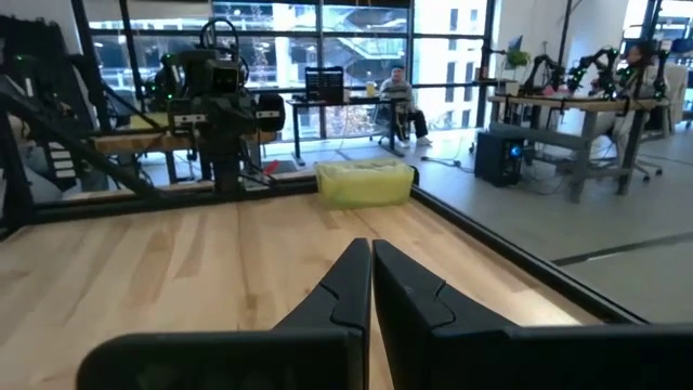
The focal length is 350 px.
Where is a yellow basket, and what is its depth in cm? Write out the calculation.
Pixel: (369, 183)
Edge pixels: (318, 187), (412, 180)
Size in pixels = sqrt((412 - 318)^2 + (187 - 180)^2) = 94 px
Physical size ≈ 18.3 cm
Distance = focal length * physical size / size in pixels = 350 * 18.3 / 94 = 68.1 cm
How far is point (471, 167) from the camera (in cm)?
398.2
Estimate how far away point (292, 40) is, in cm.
403.1
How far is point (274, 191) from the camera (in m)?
0.750
